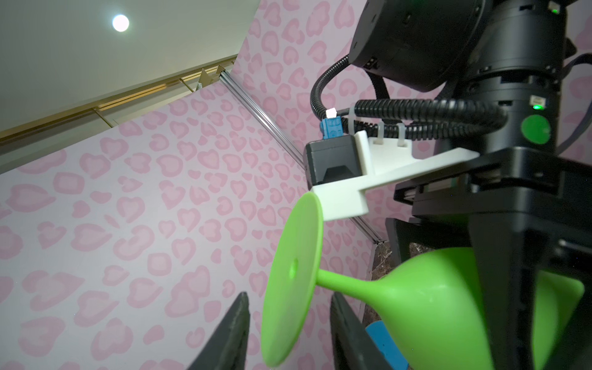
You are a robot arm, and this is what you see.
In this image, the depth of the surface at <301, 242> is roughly 10.0 centimetres.
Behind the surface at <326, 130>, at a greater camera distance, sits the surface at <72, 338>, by 24.7 centimetres.
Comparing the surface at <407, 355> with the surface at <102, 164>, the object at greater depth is the surface at <102, 164>.
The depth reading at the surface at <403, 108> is 10.7 centimetres.
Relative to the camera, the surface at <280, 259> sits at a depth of 12.7 centimetres.
